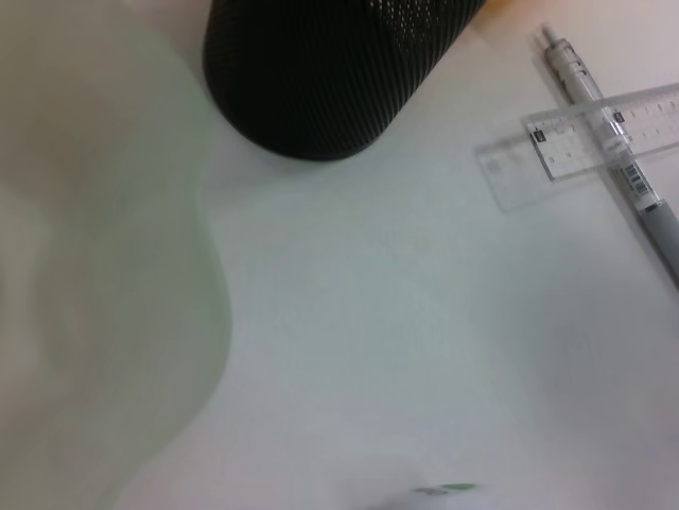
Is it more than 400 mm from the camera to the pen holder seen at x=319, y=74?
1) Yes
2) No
2) No
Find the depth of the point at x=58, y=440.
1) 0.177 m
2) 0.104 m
1) 0.177 m
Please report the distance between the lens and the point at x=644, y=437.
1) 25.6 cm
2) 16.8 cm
1) 25.6 cm
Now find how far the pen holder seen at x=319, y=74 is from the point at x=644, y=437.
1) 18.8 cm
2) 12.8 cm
1) 18.8 cm
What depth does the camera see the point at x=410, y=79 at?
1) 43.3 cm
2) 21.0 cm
2) 21.0 cm
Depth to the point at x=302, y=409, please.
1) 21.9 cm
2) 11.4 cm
1) 21.9 cm
